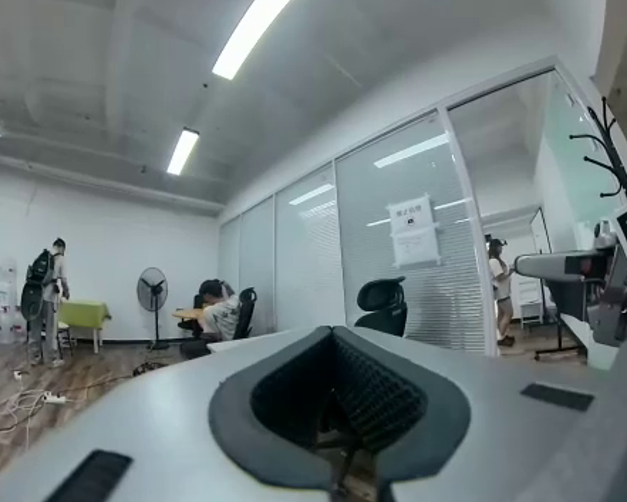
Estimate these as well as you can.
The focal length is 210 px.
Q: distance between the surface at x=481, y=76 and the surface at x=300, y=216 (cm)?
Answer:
Straight line: 214.7 centimeters.
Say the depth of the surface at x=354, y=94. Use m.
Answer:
1.891 meters, roughly.
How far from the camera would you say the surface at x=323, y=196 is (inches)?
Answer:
Close to 84.1 inches.
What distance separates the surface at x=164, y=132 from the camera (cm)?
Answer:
It's about 308.2 centimeters away.
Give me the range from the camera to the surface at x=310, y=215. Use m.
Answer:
Around 2.265 meters.
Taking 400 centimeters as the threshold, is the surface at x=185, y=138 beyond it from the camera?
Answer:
no
